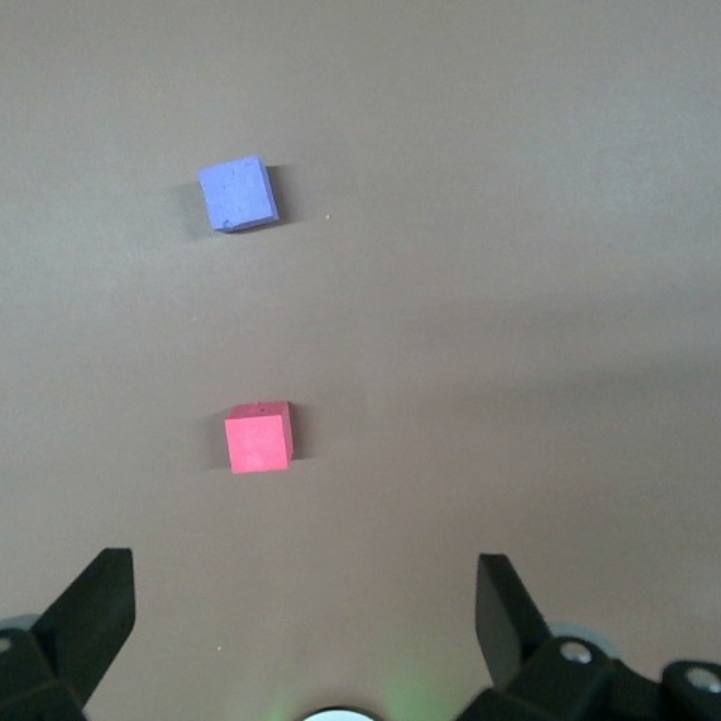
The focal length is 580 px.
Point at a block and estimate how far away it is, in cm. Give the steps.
Position in the image: (239, 199)
Edge pixels: (229, 161), (246, 227)
Size in pixels = sqrt((246 - 229)^2 + (227 - 161)^2) = 68 px
Physical size: about 6.4 cm
Depth = focal length * physical size / size in pixels = 580 * 6.4 / 68 = 54.6 cm
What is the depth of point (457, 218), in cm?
62.3
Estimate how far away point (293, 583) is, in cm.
70.1
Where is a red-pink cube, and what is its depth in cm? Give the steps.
Position in the image: (256, 427)
Edge pixels: (256, 403), (262, 470)
Size in pixels = sqrt((262 - 256)^2 + (470 - 403)^2) = 67 px
Physical size: about 7.3 cm
Depth = focal length * physical size / size in pixels = 580 * 7.3 / 67 = 63.2 cm
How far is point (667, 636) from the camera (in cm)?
70.7
